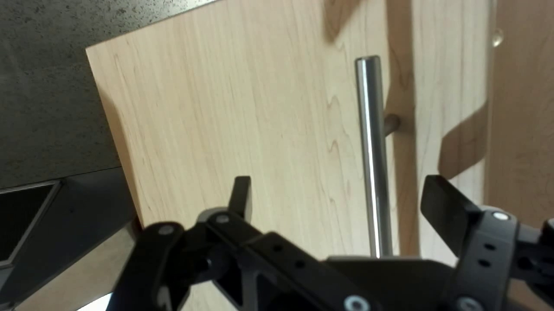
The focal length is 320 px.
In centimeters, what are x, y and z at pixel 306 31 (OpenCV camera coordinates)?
(2.4, -10.8, 27.3)

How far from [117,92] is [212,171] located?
0.149 m

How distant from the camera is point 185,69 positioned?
343mm

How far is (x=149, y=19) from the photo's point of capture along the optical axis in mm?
638

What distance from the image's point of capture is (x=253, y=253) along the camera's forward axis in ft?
0.293

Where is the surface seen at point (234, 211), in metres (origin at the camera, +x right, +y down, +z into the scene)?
(-0.017, 0.021, 0.124)

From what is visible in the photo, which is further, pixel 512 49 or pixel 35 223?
pixel 35 223

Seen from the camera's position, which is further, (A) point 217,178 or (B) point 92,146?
(B) point 92,146

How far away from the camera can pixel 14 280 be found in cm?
50.1

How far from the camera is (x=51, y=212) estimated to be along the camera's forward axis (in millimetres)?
638

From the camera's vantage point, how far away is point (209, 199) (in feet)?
1.267

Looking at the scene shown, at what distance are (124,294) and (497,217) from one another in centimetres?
12.4

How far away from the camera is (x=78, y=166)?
708mm

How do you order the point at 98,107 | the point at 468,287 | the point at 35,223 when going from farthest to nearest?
the point at 98,107 → the point at 35,223 → the point at 468,287

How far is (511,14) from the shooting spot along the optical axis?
424 millimetres

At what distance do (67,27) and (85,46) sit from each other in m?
0.042

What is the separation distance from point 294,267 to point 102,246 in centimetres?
40.7

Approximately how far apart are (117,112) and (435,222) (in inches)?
14.57

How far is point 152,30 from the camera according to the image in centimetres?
34.2

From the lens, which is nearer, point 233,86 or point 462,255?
point 462,255

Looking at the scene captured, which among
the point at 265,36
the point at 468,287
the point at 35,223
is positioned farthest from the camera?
the point at 35,223

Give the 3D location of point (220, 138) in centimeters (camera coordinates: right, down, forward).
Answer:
(-6.5, -2.0, 35.3)

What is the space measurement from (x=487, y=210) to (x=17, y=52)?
2.658 feet
